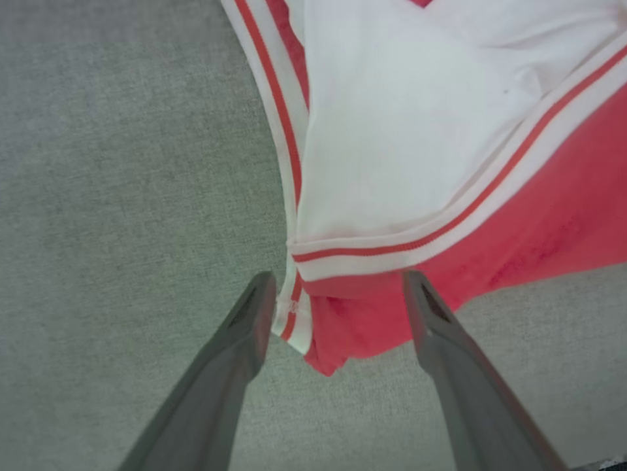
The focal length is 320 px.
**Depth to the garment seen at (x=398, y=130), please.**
~0.12 m

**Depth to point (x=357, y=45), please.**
~0.11 m

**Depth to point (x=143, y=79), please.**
~0.14 m

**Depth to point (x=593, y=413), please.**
~0.16 m

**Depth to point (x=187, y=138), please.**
~0.14 m

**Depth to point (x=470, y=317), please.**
~0.15 m

